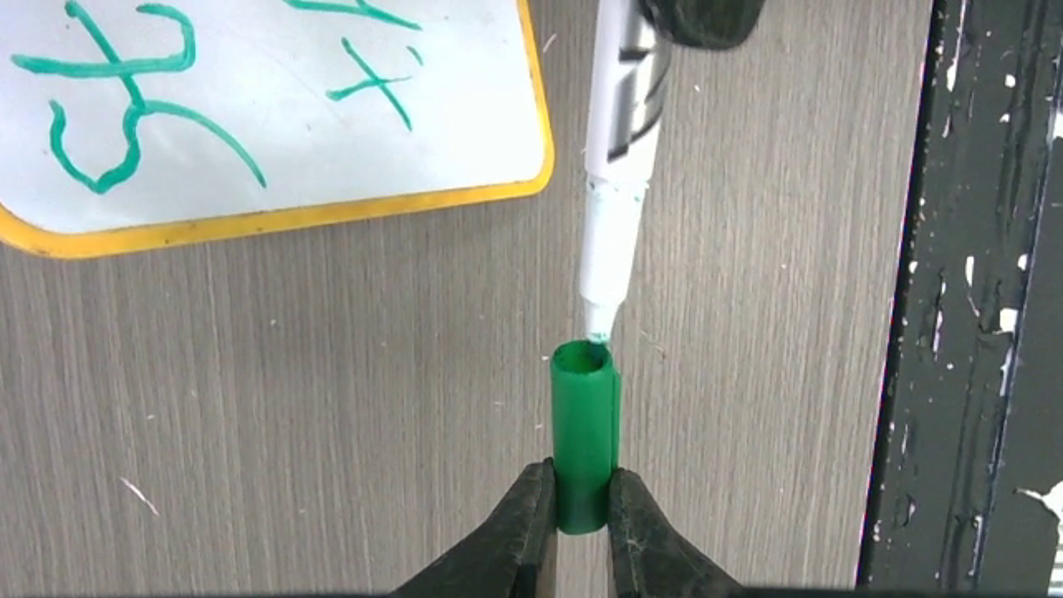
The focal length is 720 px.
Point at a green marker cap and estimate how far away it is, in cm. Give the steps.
Position in the image: (582, 361)
Edge pixels: (554, 438), (619, 436)
Span in the image = sqrt((619 - 554)^2 + (438 - 436)^2) = 65 px
Real span: about 1.2 cm
Depth = focal length * real span / span in the image = 720 * 1.2 / 65 = 13.3 cm
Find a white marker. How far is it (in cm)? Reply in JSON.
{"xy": [631, 52], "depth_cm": 9.0}
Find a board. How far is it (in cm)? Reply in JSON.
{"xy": [148, 118], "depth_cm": 18.5}
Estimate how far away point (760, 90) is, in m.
0.333
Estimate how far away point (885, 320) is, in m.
0.359
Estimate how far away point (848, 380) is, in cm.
36.5
